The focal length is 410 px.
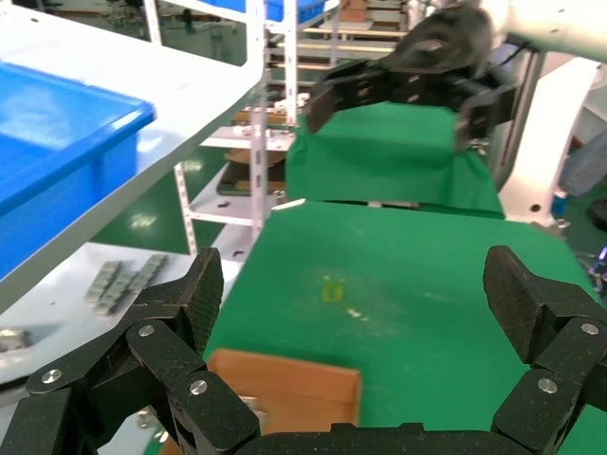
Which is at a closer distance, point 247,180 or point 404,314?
point 404,314

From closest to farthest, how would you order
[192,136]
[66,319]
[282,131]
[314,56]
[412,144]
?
[192,136] < [66,319] < [412,144] < [282,131] < [314,56]

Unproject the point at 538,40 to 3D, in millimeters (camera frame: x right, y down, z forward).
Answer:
(307, -246, 525)

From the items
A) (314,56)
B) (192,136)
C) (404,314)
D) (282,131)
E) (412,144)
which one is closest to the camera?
(192,136)

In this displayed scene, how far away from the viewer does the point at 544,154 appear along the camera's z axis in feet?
5.955

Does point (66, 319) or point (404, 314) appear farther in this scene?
point (66, 319)

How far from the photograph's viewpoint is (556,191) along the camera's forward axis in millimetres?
2014

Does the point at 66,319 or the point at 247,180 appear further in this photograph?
the point at 247,180

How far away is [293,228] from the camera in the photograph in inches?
31.93

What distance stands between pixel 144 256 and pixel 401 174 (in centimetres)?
83.4

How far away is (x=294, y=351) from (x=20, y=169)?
0.375m

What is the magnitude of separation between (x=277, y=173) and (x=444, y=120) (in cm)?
77.0

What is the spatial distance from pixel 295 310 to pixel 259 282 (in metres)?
0.088

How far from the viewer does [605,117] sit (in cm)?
300.1

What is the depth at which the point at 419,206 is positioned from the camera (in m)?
1.415

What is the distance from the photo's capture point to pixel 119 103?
38.8 centimetres

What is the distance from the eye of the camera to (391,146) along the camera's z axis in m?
1.307

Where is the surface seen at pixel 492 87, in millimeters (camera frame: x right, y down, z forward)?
(138, -102, 294)

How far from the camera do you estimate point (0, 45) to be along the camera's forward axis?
0.589 m

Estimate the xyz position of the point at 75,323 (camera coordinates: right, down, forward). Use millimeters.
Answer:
(-407, 172, 751)

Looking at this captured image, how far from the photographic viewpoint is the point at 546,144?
178.9 cm

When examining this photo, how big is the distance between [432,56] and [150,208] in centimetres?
240.0

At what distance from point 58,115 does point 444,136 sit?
3.761 ft
